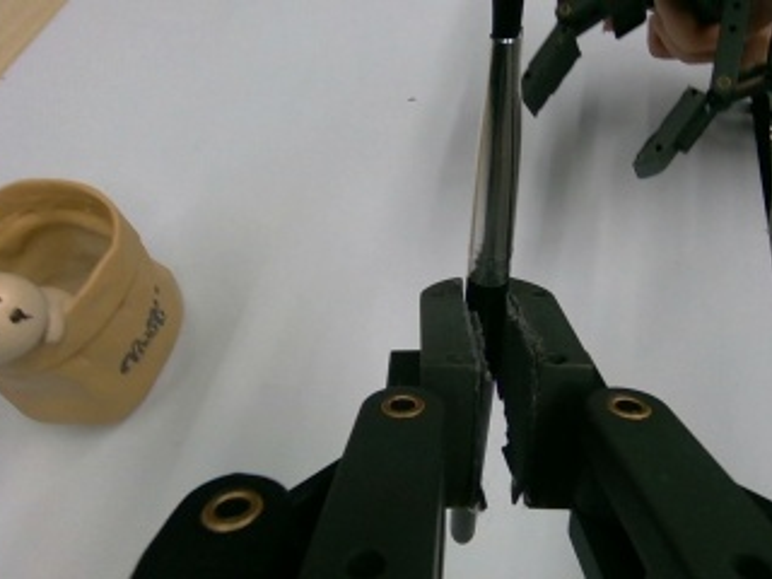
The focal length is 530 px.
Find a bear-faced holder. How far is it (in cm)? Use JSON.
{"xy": [54, 312], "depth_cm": 18.1}
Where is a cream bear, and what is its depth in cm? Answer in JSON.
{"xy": [1, 317], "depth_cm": 16.0}
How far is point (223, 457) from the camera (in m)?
0.24
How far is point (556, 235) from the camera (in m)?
0.31
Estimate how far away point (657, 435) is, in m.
0.07
